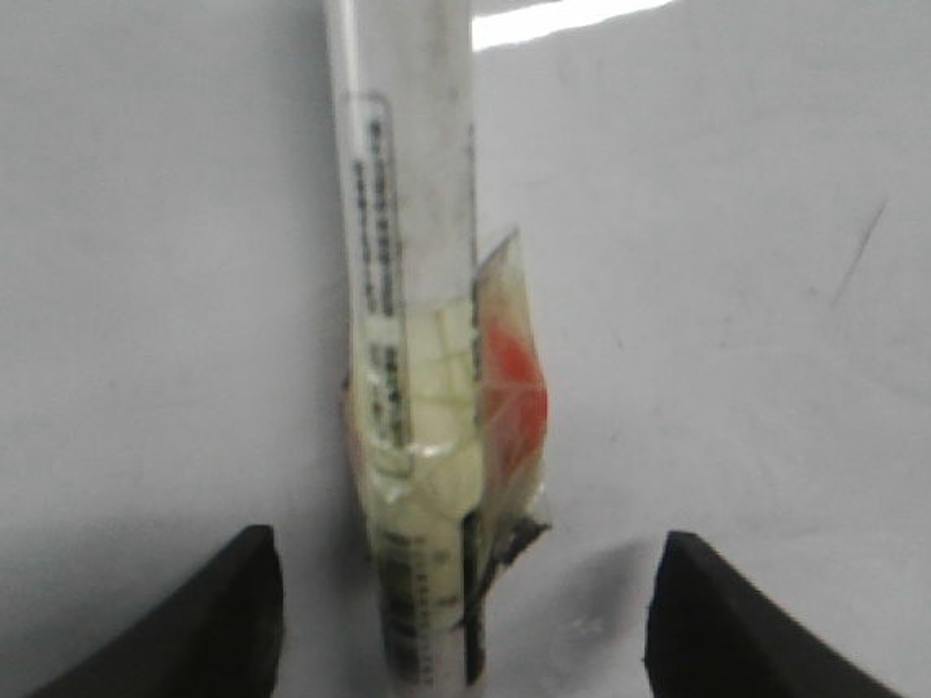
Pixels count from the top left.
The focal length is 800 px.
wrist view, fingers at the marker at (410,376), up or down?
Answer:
up
